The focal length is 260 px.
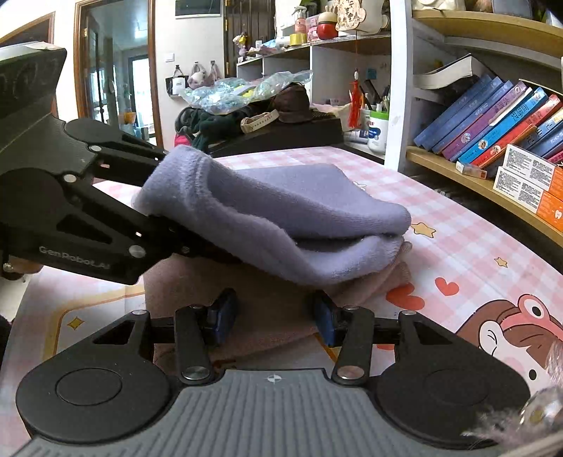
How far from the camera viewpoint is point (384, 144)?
0.552m

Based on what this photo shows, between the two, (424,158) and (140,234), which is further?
(424,158)

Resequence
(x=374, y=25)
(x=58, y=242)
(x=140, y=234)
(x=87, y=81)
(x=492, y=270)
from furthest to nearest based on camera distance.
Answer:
1. (x=87, y=81)
2. (x=374, y=25)
3. (x=492, y=270)
4. (x=140, y=234)
5. (x=58, y=242)

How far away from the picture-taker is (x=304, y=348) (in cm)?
15.1

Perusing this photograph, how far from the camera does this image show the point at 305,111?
1.963 ft

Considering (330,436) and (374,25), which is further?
(374,25)

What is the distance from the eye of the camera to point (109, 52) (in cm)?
212.5

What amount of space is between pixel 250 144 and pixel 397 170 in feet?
1.064

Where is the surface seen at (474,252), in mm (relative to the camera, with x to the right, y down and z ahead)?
(233, 21, 236)

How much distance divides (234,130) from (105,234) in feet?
1.912

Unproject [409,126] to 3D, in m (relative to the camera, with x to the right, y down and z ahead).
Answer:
(0.283, -0.221, 0.454)

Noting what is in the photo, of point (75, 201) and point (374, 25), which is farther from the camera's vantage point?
point (374, 25)

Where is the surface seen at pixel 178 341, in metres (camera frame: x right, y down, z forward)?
(-0.029, 0.033, 0.073)

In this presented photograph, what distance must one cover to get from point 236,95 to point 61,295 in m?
0.646

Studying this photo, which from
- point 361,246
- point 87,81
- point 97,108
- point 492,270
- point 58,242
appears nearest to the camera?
point 58,242

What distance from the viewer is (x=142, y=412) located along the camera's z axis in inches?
1.49

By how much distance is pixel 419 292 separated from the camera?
0.192m

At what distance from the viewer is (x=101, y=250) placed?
9.2 cm

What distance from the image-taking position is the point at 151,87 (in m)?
2.074

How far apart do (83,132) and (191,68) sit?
2625 millimetres

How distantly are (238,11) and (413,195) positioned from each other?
7.505 ft

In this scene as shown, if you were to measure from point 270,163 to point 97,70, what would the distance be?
3.227 meters

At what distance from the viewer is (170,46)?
1933 mm
